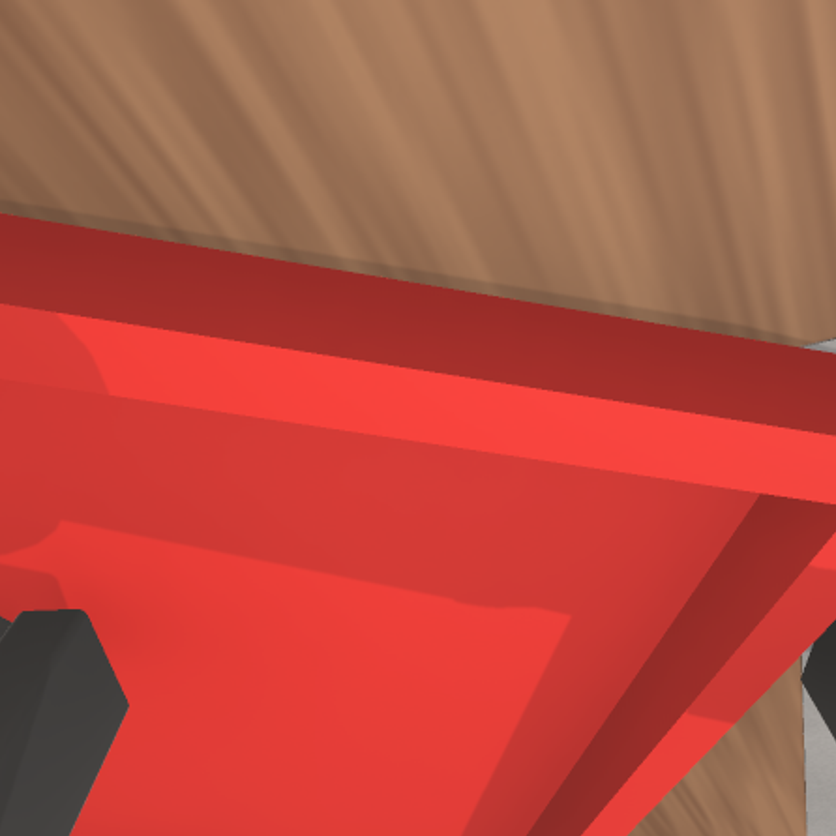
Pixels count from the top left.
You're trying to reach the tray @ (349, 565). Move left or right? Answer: Left, no doubt.
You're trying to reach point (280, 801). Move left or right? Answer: Left, no doubt.
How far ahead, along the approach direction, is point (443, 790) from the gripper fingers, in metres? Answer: Around 0.012 metres forward.
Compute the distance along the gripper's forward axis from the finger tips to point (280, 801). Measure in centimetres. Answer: 1.5 centimetres.
